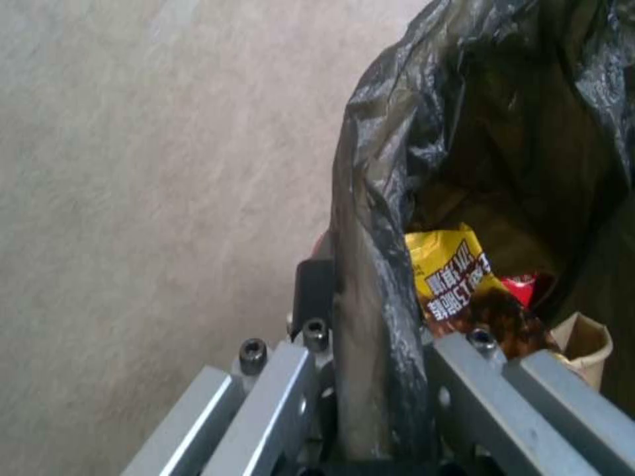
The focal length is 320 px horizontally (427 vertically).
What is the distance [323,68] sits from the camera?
49.9 cm

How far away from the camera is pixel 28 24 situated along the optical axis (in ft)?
1.258

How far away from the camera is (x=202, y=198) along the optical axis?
40.7 centimetres

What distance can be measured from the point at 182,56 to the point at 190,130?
0.287 ft

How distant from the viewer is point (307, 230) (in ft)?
1.426

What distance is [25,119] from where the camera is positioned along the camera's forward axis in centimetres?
35.4

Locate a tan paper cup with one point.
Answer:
(582, 343)

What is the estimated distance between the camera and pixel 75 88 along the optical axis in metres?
0.378

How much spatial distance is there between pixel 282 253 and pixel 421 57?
0.320 metres

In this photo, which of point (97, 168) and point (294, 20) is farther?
point (294, 20)

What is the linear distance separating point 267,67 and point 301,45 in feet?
0.240

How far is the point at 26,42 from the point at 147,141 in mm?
157

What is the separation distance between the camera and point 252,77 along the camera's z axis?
1.495 ft

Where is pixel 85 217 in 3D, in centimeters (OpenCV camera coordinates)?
(-26.1, -2.0, 36.0)

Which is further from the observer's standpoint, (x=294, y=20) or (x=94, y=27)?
(x=294, y=20)

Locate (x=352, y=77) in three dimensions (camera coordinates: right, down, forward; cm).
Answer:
(5.6, -19.7, 51.7)

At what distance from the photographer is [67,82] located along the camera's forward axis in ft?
1.237
